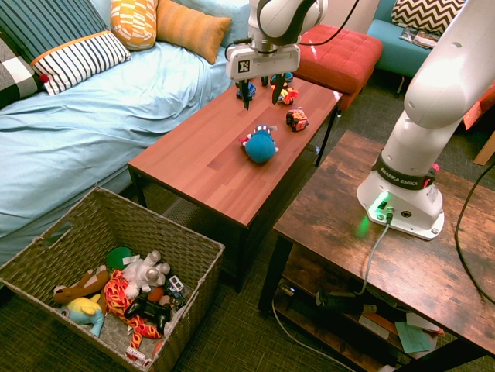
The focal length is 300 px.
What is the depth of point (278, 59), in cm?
78.0
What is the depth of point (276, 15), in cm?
56.5
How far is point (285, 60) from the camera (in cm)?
78.8
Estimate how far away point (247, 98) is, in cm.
83.3
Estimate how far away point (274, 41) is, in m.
0.606
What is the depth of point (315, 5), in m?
0.605
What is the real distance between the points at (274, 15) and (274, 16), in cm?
0.3
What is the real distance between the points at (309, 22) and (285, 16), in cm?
7.6
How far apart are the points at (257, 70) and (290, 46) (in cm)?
9.8
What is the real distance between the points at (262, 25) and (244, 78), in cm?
19.6
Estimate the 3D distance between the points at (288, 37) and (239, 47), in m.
0.181
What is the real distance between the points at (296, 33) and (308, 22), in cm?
4.9
